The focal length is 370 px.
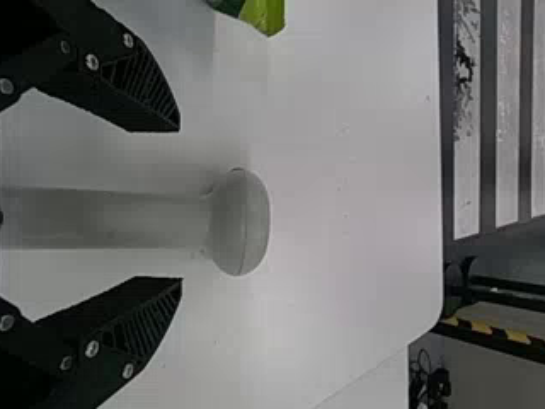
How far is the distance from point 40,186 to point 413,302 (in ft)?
1.396

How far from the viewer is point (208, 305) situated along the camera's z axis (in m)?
0.279

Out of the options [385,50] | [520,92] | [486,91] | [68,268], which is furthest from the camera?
[520,92]

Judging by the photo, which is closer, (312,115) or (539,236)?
(312,115)

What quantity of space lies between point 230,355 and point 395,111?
322 millimetres

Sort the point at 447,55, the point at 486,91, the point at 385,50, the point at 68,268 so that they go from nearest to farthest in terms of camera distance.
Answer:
1. the point at 68,268
2. the point at 385,50
3. the point at 447,55
4. the point at 486,91

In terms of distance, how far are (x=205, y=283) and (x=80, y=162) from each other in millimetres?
116

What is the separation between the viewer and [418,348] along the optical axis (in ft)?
6.453

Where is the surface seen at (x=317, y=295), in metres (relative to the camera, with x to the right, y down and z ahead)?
(0.044, 0.088, 0.353)

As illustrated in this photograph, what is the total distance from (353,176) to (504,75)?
306.0 cm

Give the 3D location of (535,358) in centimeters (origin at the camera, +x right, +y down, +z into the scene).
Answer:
(85.5, 50.3, 112.0)

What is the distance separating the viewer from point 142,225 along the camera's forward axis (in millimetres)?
226

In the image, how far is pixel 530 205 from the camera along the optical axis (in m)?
3.221

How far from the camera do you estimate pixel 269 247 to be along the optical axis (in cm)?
31.5

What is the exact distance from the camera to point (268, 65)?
12.14 inches

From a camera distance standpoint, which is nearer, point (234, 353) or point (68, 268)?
point (68, 268)

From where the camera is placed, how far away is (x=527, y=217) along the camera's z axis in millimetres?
3183

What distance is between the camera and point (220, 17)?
27.7 centimetres

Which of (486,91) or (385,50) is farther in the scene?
(486,91)

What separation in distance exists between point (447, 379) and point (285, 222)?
226.9 centimetres

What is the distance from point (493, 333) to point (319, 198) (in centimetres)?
207.0

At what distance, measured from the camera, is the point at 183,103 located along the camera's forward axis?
10.34 inches

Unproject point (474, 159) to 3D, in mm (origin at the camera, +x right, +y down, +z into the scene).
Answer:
(1362, -305, 2373)
